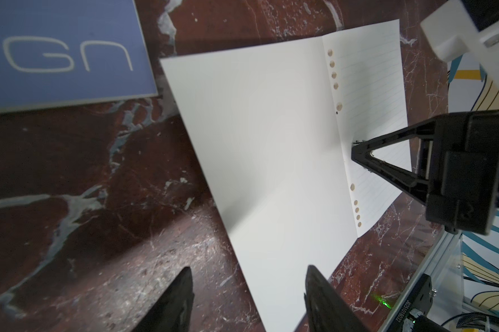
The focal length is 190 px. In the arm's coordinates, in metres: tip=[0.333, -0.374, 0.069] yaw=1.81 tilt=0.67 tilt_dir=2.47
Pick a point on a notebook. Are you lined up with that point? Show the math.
Notebook: pixel (278, 105)
Spot straight below the gripper: (212, 235)
Offset right in the image ≈ 0.056 m
Offset up in the image ≈ 0.092 m
Image right, in the arm's axes = (cos(yaw), sin(yaw)) = (cos(1.81), sin(1.81)) = (-0.237, 0.972)
Image up, in the arm's axes = (-sin(yaw), cos(yaw)) = (-0.972, -0.237)
Move = offset right × image right + offset up × image up = 0.056 × (-0.237, 0.972) + 0.092 × (-0.972, -0.237) = (-0.103, 0.033) m
Goal = tip + move = (0.333, -0.374) + (-0.103, 0.033) = (0.230, -0.341) m
Distance to move = √((-0.103)² + 0.033²) = 0.108 m
Lined up (within 0.02 m)? 0.108 ≥ 0.02, so no
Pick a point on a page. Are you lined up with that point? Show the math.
Page: pixel (362, 52)
Spot straight below the gripper: (212, 235)
Offset right in the image ≈ 0.172 m
Offset up in the image ≈ 0.158 m
Image right, in the arm's axes = (cos(yaw), sin(yaw)) = (cos(1.81), sin(1.81)) = (-0.237, 0.972)
Image up, in the arm's axes = (-sin(yaw), cos(yaw)) = (-0.972, -0.237)
Move = offset right × image right + offset up × image up = 0.172 × (-0.237, 0.972) + 0.158 × (-0.972, -0.237) = (-0.194, 0.130) m
Goal = tip + move = (0.333, -0.374) + (-0.194, 0.130) = (0.139, -0.244) m
Distance to move = √((-0.194)² + 0.130²) = 0.234 m
Lined up (within 0.02 m)? 0.234 ≥ 0.02, so no
